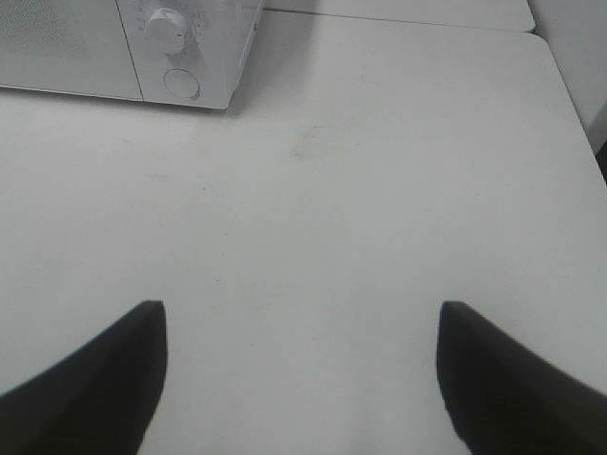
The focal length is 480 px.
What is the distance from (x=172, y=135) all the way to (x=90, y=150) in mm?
81

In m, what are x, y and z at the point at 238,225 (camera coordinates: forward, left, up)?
(0.432, 0.059, 0.002)

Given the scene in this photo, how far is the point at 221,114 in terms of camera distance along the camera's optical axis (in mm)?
526

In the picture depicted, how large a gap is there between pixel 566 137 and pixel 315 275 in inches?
12.82

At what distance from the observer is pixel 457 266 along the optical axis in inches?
16.17

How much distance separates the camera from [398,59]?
60.0cm

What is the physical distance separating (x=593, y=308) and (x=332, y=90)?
343 millimetres

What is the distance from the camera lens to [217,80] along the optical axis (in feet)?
1.58

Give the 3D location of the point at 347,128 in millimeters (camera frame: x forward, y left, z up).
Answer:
(518, -48, 108)

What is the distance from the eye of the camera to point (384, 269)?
407 millimetres

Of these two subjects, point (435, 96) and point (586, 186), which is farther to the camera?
point (435, 96)

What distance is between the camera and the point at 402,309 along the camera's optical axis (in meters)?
0.38

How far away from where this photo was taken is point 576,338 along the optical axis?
1.225 feet

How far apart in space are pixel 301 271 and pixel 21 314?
21.8 centimetres

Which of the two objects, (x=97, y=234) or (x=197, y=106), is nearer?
(x=97, y=234)

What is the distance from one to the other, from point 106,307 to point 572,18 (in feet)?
1.99

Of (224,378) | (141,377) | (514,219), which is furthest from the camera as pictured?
(514,219)

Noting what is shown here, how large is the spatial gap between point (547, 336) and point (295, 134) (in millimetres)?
300

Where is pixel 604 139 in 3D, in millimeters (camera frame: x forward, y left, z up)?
(533, -334, 98)

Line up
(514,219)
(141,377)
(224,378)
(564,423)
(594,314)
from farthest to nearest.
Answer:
(514,219) → (594,314) → (224,378) → (141,377) → (564,423)

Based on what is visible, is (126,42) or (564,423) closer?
(564,423)

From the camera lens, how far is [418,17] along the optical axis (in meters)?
0.66

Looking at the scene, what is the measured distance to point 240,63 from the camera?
21.18 inches
